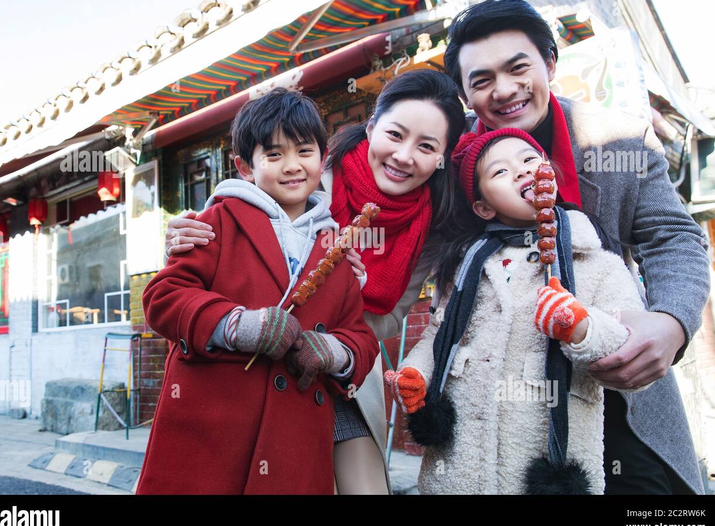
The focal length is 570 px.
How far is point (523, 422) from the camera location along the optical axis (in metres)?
1.53

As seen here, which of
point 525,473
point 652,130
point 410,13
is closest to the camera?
point 525,473

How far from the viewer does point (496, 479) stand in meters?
1.55

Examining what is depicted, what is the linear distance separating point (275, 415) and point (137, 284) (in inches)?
205

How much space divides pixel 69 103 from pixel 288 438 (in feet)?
17.0

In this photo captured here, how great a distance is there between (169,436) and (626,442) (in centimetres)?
124

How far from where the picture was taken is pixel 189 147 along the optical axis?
19.5 ft

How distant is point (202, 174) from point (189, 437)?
471 centimetres

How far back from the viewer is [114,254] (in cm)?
697

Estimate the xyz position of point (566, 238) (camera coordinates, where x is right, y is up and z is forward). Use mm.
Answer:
(568, 65, 1553)

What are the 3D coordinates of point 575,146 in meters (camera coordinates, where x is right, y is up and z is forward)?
(0.69, 0.37, 1.81)

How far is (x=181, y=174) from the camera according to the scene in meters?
6.00

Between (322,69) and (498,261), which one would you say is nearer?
(498,261)

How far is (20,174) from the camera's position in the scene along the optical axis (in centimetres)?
739

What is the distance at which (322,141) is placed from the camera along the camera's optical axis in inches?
69.4

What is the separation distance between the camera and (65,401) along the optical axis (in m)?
6.50

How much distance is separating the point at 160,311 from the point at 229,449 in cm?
40

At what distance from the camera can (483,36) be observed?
179cm

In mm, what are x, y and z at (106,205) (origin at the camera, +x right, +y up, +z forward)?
(-3146, 713, 7103)

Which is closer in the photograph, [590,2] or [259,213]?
[259,213]

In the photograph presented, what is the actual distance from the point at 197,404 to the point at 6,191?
8.44 metres

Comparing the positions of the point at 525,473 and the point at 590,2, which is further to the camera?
the point at 590,2

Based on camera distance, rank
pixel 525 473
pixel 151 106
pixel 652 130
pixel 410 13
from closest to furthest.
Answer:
pixel 525 473 < pixel 652 130 < pixel 410 13 < pixel 151 106
